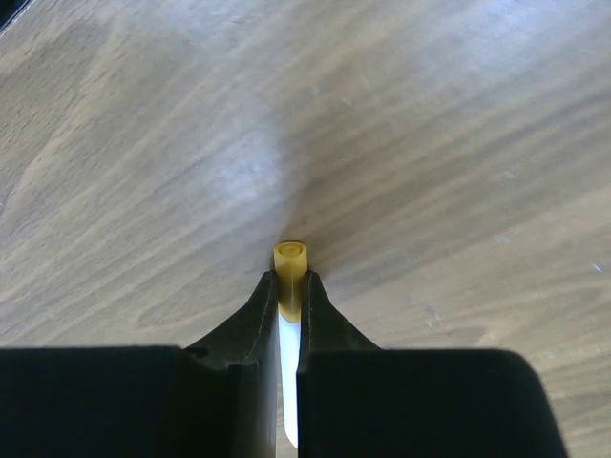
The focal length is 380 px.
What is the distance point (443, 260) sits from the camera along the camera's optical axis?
5.60 inches

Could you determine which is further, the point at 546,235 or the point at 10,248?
the point at 10,248

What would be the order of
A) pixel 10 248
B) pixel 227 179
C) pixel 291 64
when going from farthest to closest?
1. pixel 10 248
2. pixel 227 179
3. pixel 291 64

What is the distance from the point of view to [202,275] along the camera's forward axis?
0.519ft

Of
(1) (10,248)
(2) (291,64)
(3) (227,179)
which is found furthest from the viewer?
(1) (10,248)

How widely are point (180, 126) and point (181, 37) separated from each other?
1.08 inches

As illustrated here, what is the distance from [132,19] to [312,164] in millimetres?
70

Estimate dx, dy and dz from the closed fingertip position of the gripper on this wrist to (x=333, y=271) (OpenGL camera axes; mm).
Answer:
(16, 3, -1)

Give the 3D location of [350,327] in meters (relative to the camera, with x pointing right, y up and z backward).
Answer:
(0.010, -0.023, -0.090)

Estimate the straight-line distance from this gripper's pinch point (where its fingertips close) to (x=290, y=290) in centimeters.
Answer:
2.4

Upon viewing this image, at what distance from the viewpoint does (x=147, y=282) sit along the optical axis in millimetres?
164

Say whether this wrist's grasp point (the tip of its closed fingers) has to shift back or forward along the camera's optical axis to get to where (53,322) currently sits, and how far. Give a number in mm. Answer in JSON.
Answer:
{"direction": "forward", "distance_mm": 35}

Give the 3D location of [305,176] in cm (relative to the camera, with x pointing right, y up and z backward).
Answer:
(-0.1, 1.9, -13.1)

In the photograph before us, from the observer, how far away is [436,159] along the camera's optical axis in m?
0.123

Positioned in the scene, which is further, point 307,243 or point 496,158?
point 307,243

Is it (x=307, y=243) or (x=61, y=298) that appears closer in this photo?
(x=307, y=243)

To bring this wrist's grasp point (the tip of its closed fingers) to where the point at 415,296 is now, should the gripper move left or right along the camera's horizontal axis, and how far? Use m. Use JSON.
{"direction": "right", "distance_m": 0.050}

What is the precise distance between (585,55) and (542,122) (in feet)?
0.064

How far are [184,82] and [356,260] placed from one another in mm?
87

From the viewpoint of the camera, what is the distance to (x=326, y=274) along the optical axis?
15.1cm

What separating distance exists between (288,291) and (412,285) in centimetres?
5.4

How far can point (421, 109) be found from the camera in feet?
0.379

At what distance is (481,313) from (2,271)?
21.3 centimetres

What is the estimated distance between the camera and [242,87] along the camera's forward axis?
11.8 centimetres

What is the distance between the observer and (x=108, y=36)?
114 millimetres

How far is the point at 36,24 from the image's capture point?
0.115 metres

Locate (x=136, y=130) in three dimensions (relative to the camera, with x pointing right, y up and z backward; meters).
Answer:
(-0.059, 0.035, -0.129)
